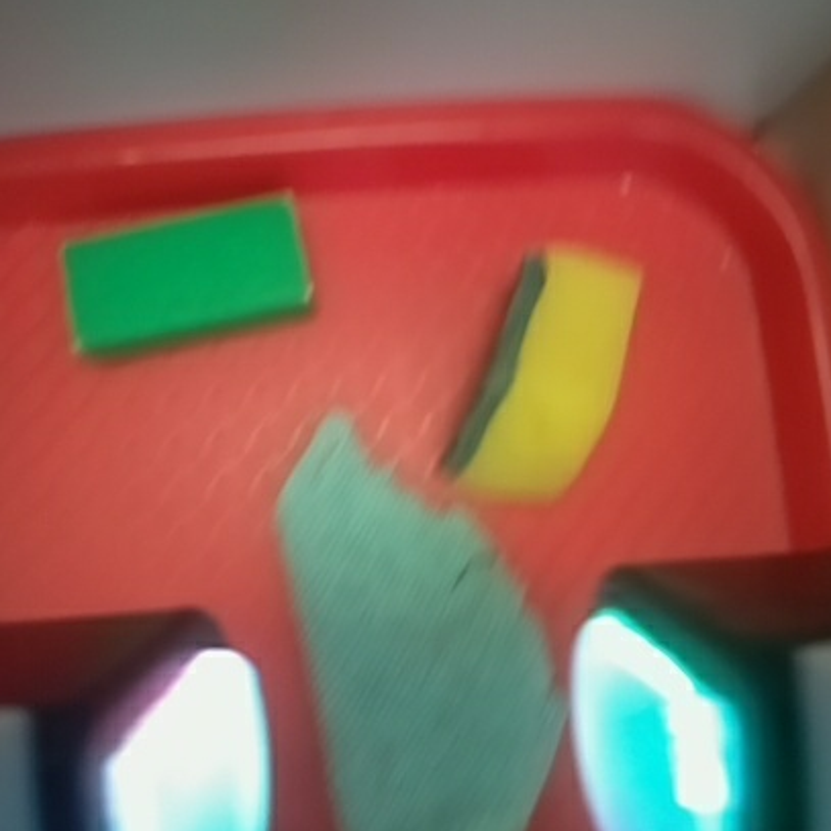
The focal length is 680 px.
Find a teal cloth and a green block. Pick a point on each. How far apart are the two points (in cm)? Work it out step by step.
Teal cloth: pixel (442, 703), depth ≈ 16.3 cm
Green block: pixel (168, 280), depth ≈ 16.6 cm
Offset in the image plane ≈ 12.4 cm
Depth offset = 16.6 − 16.3 = 0.3 cm
Total distance = √(offset in the image plane² + depth offset²) = √(12.4² + 0.3²) = 12.4 cm
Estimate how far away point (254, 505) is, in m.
0.173
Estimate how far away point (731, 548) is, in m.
0.183
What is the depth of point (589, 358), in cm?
15.0
